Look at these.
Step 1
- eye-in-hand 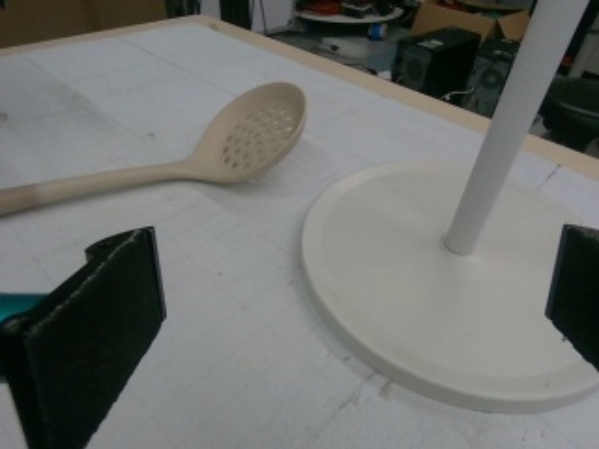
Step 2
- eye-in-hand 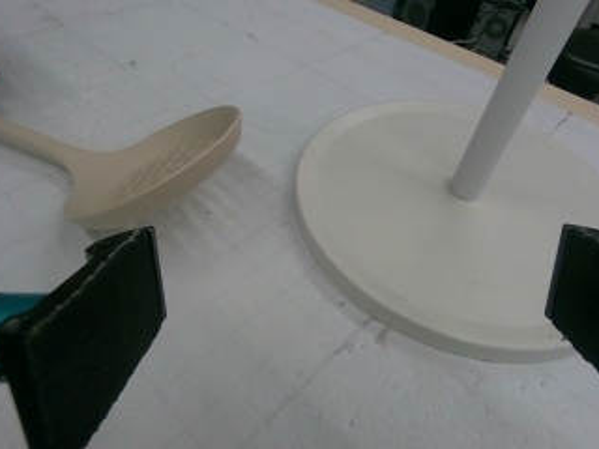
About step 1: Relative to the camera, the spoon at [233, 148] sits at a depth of 34 cm.
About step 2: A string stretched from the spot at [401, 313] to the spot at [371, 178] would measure 9 cm.
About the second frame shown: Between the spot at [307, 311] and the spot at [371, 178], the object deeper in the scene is the spot at [371, 178].
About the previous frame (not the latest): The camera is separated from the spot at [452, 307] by 22 cm.
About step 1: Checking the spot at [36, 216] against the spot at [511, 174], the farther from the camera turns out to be the spot at [511, 174].
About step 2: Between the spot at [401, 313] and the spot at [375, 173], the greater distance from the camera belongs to the spot at [375, 173].
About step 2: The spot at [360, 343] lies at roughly 19 cm from the camera.
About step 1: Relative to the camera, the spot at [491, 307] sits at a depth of 22 cm.
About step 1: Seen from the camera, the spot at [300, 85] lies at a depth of 49 cm.
